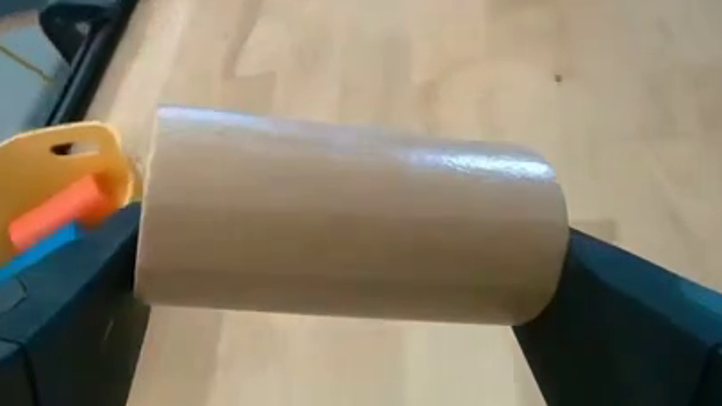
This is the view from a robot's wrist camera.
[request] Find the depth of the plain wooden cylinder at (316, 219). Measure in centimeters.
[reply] approximately 7.8 centimeters
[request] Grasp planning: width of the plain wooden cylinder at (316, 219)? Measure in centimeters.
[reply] approximately 2.7 centimeters
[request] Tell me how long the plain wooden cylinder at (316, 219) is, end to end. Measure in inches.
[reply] approximately 2.4 inches
